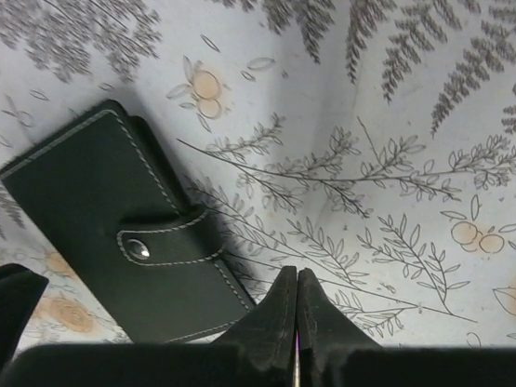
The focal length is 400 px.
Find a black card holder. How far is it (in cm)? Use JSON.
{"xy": [92, 185], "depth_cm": 15.5}
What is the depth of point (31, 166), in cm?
15.7
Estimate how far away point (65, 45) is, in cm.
14.4
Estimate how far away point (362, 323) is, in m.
0.18
